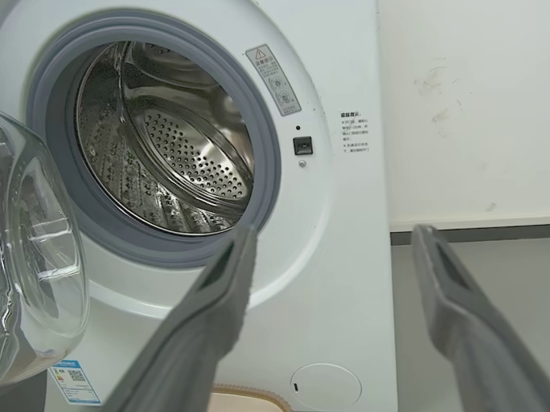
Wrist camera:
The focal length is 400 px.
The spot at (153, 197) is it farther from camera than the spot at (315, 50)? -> Yes
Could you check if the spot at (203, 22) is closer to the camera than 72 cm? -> Yes
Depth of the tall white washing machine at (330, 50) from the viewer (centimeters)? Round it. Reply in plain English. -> Around 42 cm.
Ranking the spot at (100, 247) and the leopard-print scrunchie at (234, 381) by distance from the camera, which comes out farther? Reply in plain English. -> There isn't a leopard-print scrunchie in this view.
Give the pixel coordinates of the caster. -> This image doesn't seem to have a caster in it.
